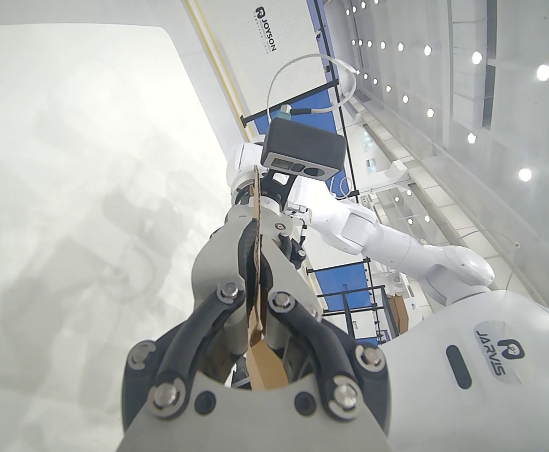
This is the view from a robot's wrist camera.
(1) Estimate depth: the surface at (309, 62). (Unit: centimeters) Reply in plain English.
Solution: It's about 252.1 centimeters away.
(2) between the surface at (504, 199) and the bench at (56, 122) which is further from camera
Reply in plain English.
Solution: The surface at (504, 199) is more distant.
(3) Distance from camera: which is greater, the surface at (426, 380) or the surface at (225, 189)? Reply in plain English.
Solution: I'd go with the surface at (225, 189).
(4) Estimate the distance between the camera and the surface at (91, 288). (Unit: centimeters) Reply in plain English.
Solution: Somewhere near 22.7 centimeters.
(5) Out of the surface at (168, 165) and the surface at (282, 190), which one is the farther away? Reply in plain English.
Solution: The surface at (168, 165) is more distant.
